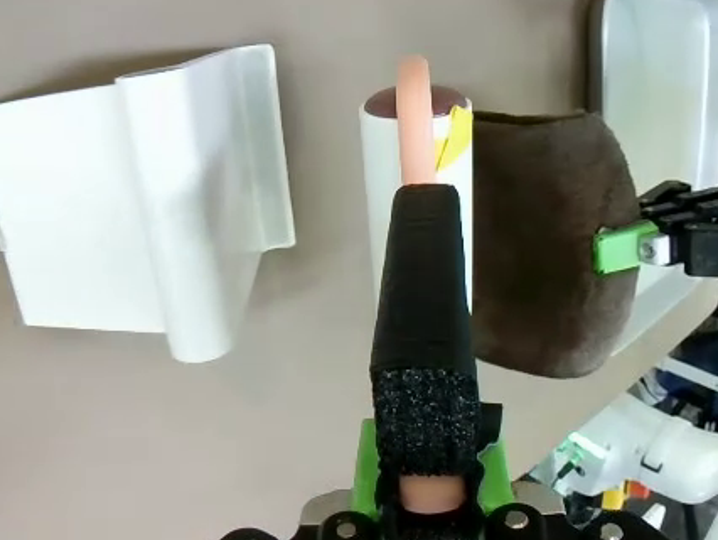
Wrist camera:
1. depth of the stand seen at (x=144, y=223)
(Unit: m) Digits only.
0.208
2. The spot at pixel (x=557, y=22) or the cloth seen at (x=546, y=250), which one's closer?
cloth seen at (x=546, y=250)
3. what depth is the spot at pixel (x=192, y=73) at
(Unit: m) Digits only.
0.196
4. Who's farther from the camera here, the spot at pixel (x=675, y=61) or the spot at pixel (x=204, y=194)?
spot at pixel (x=675, y=61)
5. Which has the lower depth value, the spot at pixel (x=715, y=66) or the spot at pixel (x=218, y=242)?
spot at pixel (x=218, y=242)
